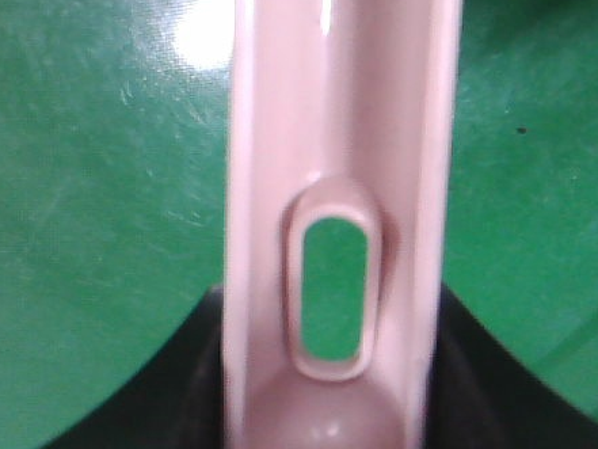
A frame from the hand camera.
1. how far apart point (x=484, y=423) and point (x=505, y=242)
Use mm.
around 150mm
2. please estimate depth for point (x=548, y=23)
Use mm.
around 173mm
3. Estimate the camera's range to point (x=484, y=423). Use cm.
around 7.7cm
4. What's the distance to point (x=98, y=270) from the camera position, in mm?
around 261mm
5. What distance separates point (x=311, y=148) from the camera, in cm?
around 11.3cm
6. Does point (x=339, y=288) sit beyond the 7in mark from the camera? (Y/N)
Y
